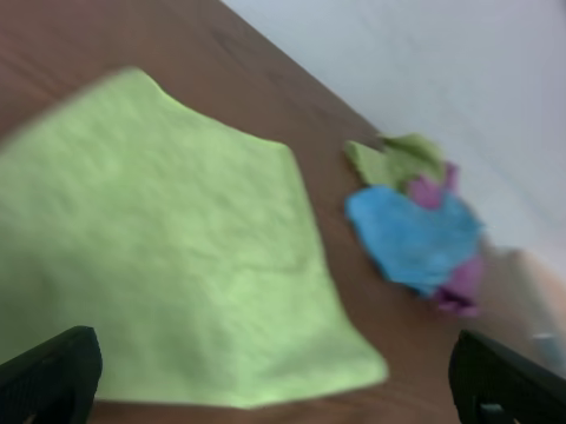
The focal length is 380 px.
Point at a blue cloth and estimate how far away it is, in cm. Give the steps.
Pixel: (419, 240)
Edges: (377, 185), (450, 270)
Size in the image = sqrt((450 - 377)**2 + (270 - 185)**2) = 112 px
Real size ~ 15.5 cm
Depth = focal length * real size / size in the image = 380 * 15.5 / 112 = 52.6 cm
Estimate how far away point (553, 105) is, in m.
0.81
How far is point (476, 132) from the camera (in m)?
0.85
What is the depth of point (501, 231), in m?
1.23
